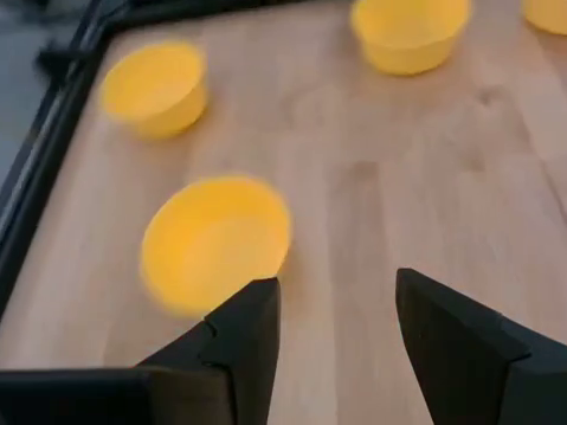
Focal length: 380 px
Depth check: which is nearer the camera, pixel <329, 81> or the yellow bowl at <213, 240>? The yellow bowl at <213, 240>, I think.
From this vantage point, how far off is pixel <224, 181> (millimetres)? It's roughly 320 millimetres from the lens.
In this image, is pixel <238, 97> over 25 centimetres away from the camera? yes
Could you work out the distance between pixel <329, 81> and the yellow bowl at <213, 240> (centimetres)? About 22.5 centimetres, straight-line.
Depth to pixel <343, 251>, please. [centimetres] I'd say 31.7 centimetres.
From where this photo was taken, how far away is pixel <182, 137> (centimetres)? That's 42.8 centimetres.
